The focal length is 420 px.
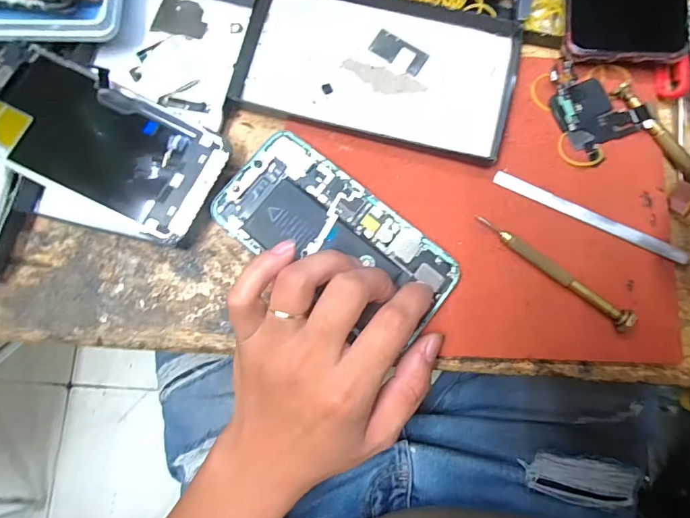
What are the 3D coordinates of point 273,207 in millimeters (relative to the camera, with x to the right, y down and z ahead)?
(-44, -33, 265)

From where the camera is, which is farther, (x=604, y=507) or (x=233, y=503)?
(x=604, y=507)

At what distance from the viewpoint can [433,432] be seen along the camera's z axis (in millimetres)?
415

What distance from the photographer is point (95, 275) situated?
269mm

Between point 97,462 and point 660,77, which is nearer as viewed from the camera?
point 660,77

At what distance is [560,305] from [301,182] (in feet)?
0.594

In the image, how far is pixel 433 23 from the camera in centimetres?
27.6

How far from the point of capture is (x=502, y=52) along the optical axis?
272mm

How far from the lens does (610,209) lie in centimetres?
26.9

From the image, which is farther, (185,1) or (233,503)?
(185,1)

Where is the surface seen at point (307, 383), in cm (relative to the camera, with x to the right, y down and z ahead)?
(-1.8, 6.1, 21.7)

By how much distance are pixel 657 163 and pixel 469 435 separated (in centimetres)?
27.8

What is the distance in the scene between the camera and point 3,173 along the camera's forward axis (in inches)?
10.07

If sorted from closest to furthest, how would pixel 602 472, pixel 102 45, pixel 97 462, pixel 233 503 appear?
pixel 233 503 < pixel 102 45 < pixel 602 472 < pixel 97 462

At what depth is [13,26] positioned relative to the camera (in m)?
0.246

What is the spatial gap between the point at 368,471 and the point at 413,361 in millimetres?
208

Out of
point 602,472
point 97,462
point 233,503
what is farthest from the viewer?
point 97,462

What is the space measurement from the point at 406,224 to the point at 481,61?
125 millimetres

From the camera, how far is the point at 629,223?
0.879 feet

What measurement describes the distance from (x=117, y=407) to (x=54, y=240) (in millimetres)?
826

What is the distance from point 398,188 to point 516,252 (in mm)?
85

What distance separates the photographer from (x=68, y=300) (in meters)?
0.267

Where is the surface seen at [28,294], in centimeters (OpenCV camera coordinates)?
(-19.3, 2.0, 26.7)
